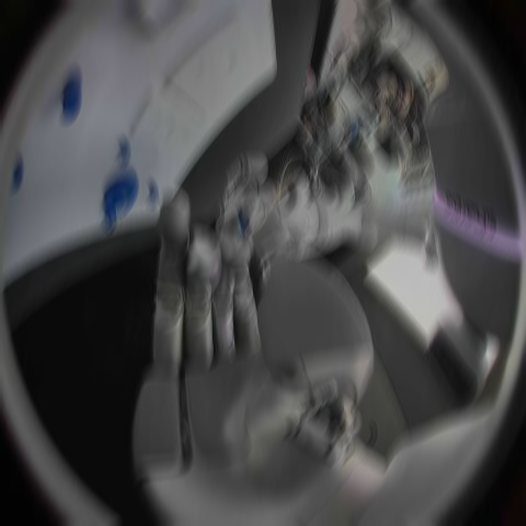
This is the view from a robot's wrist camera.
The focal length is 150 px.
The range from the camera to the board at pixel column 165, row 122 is 5.7 inches.
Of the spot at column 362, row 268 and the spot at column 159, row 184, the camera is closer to the spot at column 159, row 184.
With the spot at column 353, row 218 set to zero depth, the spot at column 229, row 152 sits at 2.4 inches.
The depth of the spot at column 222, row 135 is 11.2 inches.
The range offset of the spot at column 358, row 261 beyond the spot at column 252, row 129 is 85.0 inches.
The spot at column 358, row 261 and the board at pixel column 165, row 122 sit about 124.8 inches from each other.
